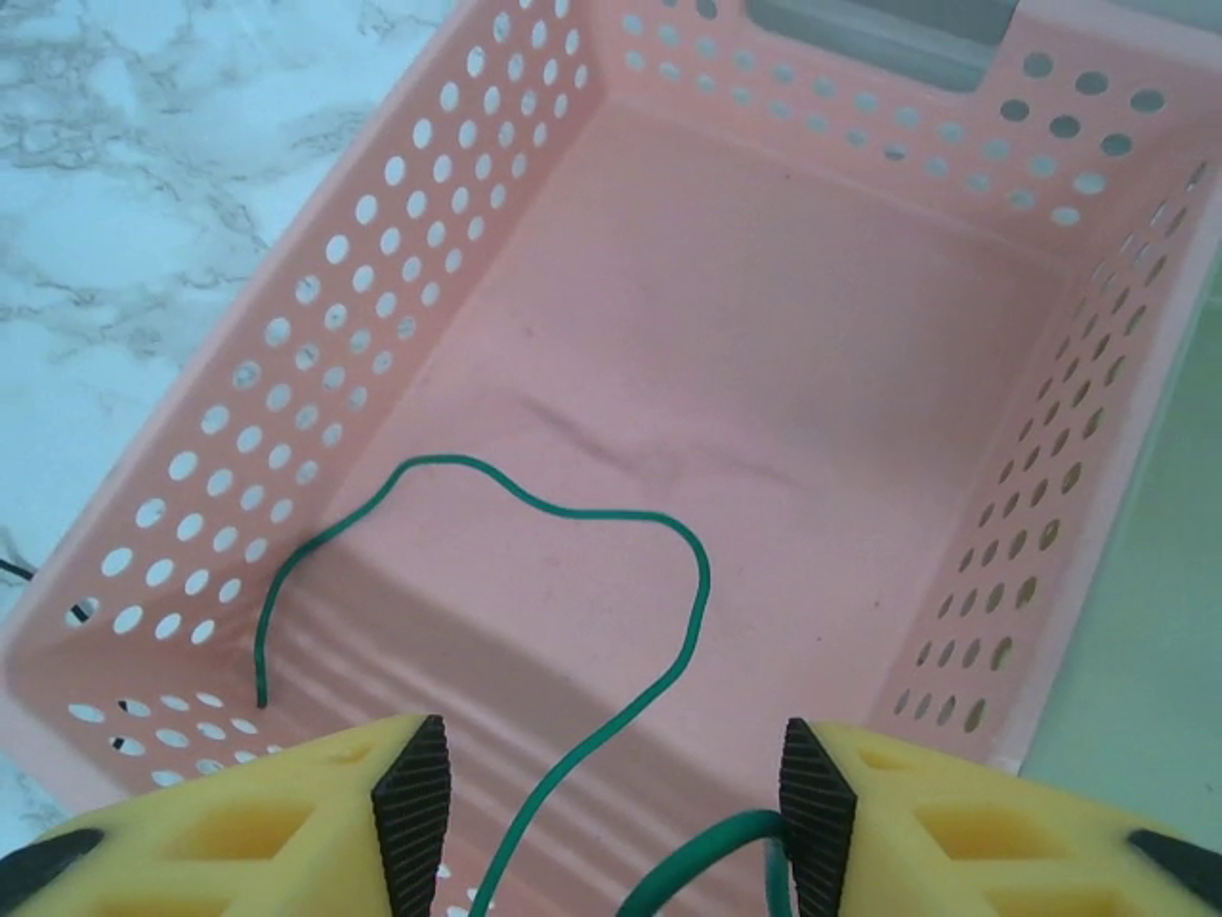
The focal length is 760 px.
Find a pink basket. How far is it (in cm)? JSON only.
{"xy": [308, 344], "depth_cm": 22.3}
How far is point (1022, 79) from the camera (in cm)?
22.2
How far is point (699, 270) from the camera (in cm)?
27.5
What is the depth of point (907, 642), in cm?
22.8
